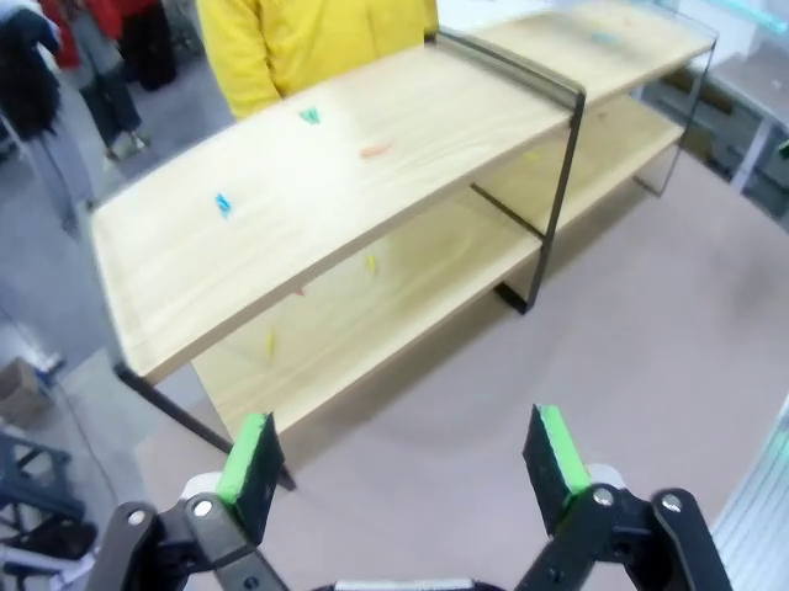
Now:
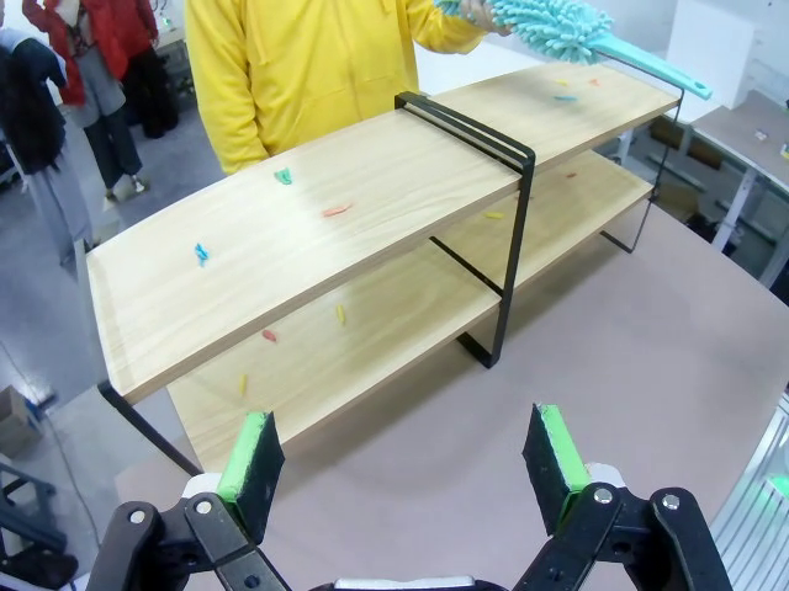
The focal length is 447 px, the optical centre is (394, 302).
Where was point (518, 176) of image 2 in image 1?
[569, 113]
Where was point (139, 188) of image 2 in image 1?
[140, 145]
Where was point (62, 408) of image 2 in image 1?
[73, 371]
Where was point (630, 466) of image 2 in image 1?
[668, 419]
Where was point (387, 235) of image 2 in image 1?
[435, 177]
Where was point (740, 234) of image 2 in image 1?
[754, 181]
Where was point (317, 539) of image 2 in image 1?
[352, 504]
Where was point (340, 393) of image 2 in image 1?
[377, 350]
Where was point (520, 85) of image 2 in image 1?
[554, 21]
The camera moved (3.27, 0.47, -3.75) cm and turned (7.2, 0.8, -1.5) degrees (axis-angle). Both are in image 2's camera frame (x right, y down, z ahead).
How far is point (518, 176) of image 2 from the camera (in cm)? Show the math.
Same point in image 1: (569, 113)
Lens distortion: too large to triangulate
Depth by eye ≈ 40.8 cm
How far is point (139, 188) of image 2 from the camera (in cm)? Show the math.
Same point in image 1: (140, 145)
Lens distortion: too large to triangulate
Depth by eye ≈ 269.6 cm
